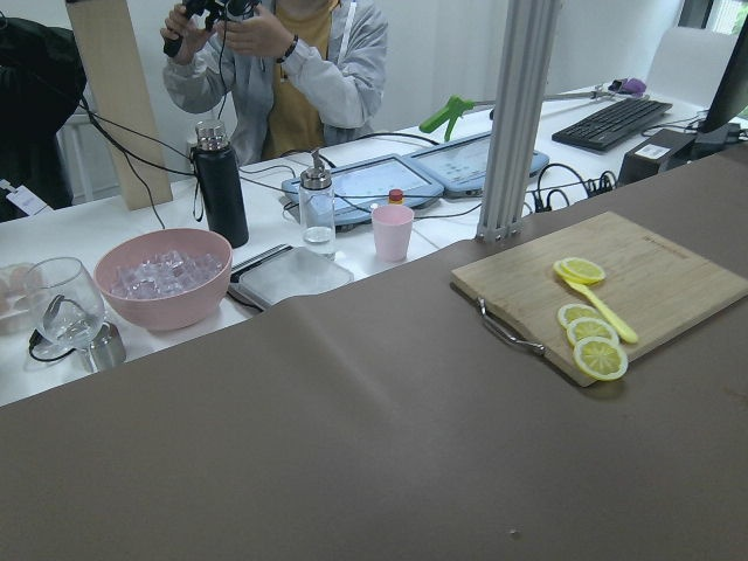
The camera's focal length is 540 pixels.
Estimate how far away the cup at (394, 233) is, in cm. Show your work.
Physical size: about 6.3 cm
Edge pixels: (374, 233), (410, 233)
Size in pixels = 410 - 374 = 36 px
Depth = focal length * physical size / size in pixels = 540 * 6.3 / 36 = 94.5 cm
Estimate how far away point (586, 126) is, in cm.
146.5
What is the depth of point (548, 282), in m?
0.72
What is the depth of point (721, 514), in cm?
47.0
